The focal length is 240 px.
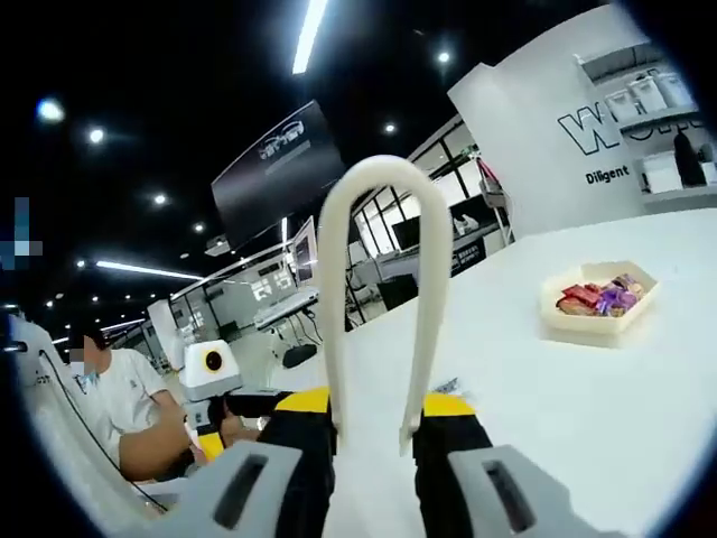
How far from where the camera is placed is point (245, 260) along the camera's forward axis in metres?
4.686

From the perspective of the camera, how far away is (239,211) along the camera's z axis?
813 mm

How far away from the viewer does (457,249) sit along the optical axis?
2184 mm

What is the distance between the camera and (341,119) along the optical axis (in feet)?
8.728

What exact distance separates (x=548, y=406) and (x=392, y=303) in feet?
8.566

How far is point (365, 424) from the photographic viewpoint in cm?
24.9

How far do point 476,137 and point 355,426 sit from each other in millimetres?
2934

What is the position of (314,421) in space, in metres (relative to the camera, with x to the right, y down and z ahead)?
(-0.020, 0.049, 0.071)

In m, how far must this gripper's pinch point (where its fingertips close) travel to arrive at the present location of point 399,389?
0.198

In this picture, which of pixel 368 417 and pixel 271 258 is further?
pixel 271 258

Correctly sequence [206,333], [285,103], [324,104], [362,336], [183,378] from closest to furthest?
[183,378], [362,336], [285,103], [324,104], [206,333]

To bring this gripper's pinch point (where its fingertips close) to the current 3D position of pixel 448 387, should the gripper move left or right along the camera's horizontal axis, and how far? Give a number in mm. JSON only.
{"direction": "right", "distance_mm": 82}

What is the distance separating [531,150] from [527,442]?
8.789ft

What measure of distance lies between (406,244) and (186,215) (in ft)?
11.675

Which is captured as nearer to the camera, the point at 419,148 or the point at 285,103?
the point at 285,103

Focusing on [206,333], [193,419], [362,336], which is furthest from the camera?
[206,333]

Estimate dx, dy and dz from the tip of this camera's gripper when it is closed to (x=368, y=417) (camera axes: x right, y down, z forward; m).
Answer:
(-0.016, 0.112, 0.134)

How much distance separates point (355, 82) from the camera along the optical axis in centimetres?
202.0

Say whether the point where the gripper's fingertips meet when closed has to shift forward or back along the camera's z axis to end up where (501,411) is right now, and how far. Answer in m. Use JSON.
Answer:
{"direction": "forward", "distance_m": 0.053}

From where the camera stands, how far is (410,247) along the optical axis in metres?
2.860

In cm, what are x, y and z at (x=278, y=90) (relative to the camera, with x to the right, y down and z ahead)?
(-97.6, -201.8, 169.9)

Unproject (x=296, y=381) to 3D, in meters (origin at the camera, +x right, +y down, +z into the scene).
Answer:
(-0.157, 0.204, 0.443)

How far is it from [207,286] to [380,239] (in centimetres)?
409.8

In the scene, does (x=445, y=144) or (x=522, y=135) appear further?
(x=445, y=144)

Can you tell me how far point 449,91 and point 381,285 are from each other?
2623 millimetres

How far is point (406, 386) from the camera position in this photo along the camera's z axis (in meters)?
0.302

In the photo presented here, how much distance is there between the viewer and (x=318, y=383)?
403 millimetres
